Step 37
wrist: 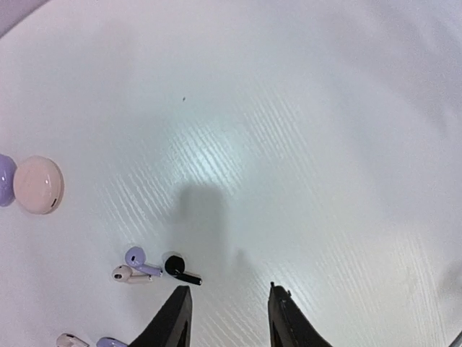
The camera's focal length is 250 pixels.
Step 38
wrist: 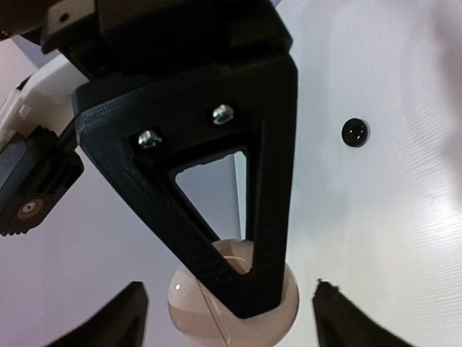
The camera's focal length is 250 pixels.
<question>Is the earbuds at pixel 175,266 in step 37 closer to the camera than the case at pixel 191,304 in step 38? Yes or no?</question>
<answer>no</answer>
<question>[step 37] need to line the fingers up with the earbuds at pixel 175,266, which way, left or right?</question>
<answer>left</answer>
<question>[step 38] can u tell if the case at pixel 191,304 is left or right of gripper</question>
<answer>left</answer>
